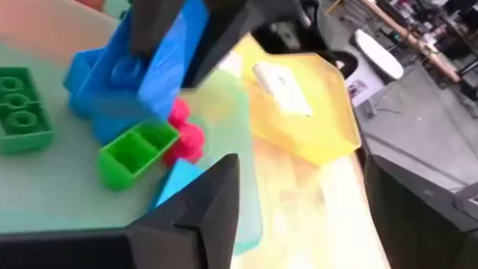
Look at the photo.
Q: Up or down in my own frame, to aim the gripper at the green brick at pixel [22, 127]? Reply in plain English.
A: To aim directly at the green brick at pixel [22, 127], the end effector must shift, in its own frame, down.
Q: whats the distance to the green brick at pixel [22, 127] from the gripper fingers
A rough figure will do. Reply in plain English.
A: The fingertips are 9 in from the green brick at pixel [22, 127].
